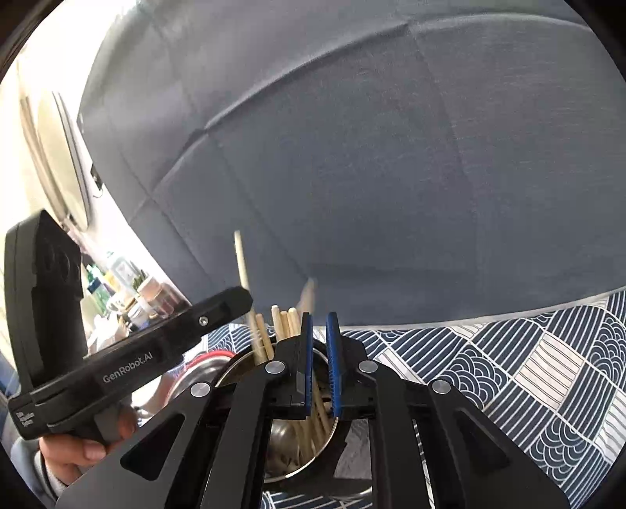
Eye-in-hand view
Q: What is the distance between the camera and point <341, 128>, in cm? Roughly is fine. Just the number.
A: 17
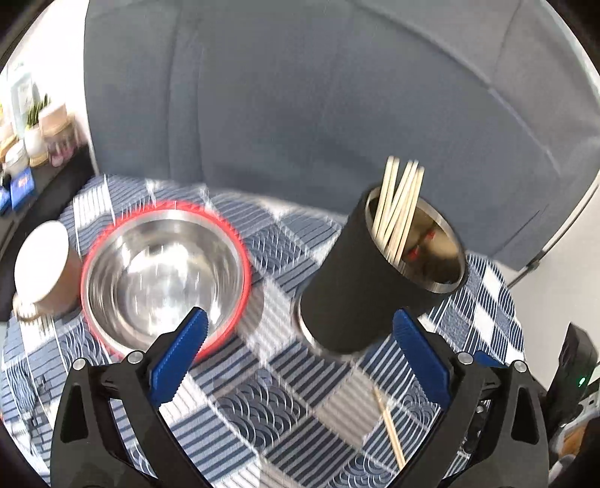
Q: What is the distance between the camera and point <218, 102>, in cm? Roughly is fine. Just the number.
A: 24
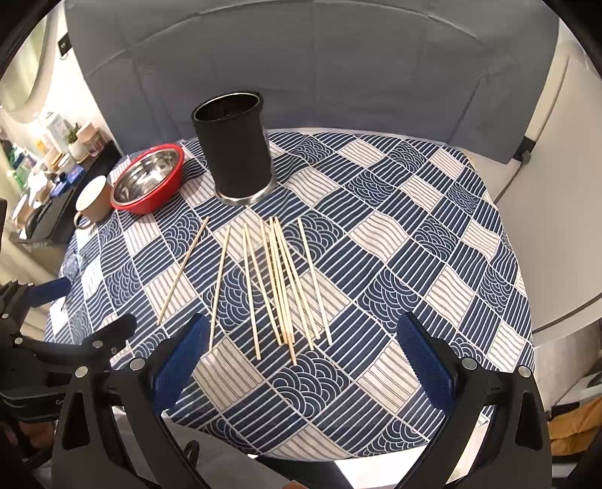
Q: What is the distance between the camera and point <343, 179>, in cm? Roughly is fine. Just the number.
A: 41
